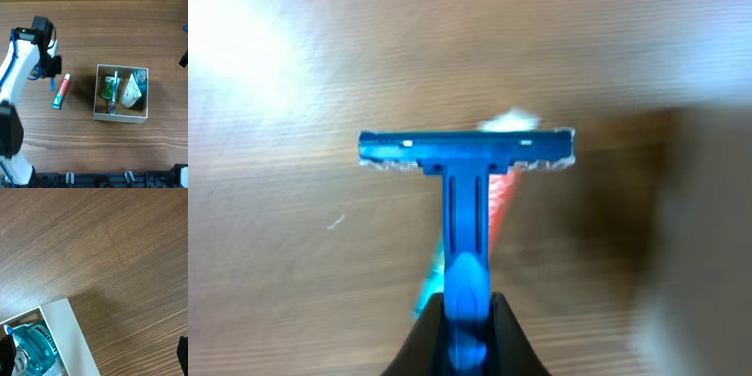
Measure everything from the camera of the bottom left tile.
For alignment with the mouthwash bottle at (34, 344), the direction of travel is left.
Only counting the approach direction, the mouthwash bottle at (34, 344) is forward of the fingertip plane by 10.7 centimeters.
